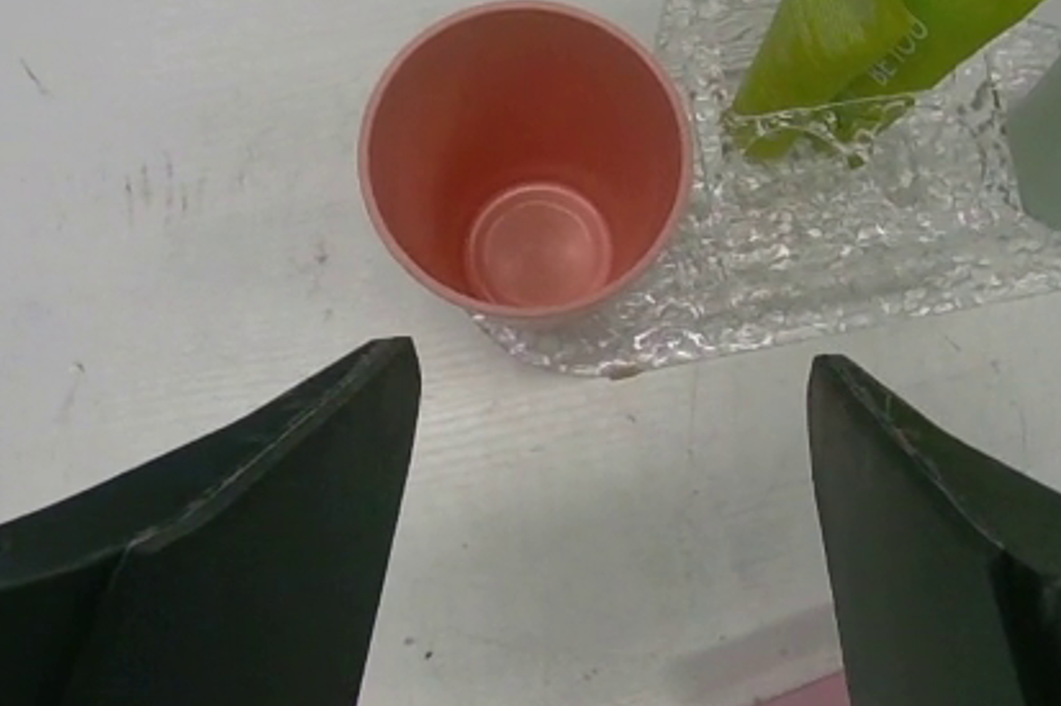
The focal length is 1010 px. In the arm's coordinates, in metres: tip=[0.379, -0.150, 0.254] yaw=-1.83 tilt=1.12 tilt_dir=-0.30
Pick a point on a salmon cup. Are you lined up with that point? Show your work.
Salmon cup: pixel (522, 155)
Spot straight below the gripper: (576, 446)
Error right in the image ≈ -0.023 m
Error up in the image ≈ 0.103 m
Image right, in the arm's axes = (cos(yaw), sin(yaw)) = (cos(-1.83), sin(-1.83)) = (-0.256, -0.967)
Image up, in the arm's axes = (-sin(yaw), cos(yaw)) = (0.967, -0.256)
Move = error right × image right + error up × image up = -0.023 × (-0.256, -0.967) + 0.103 × (0.967, -0.256) = (0.105, -0.004) m
New position = tip + move = (0.379, -0.150) + (0.105, -0.004) = (0.484, -0.154) m
Distance to move = √(0.105² + (-0.004)²) = 0.105 m
Lined up (within 0.02 m)? 0.105 ≥ 0.02, so no
